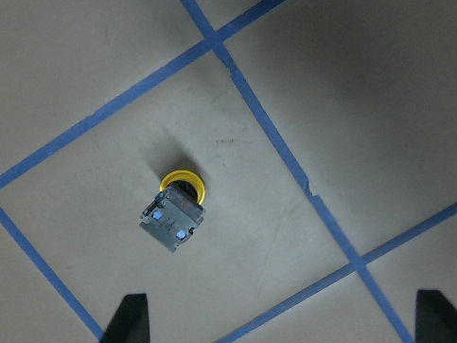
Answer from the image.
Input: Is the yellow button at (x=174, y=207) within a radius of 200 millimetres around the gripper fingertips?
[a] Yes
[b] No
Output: a
